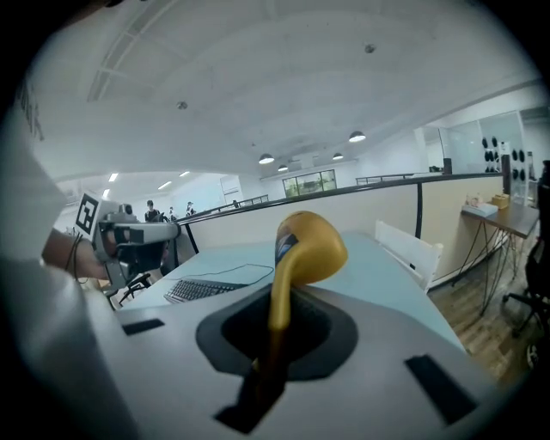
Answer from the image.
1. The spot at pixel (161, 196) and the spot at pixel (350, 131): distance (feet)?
Close to 32.0 feet.
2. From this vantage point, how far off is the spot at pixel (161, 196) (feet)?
Maybe 17.3 feet.
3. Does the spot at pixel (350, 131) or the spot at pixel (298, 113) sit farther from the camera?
The farther one is the spot at pixel (350, 131).
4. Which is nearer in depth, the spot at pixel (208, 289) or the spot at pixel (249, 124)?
I'd say the spot at pixel (208, 289).
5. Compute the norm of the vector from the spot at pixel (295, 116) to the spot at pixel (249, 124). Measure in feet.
5.0 feet
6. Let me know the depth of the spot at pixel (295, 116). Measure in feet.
Estimated at 11.8 feet.
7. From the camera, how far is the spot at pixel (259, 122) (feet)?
Somewhere near 11.8 feet.
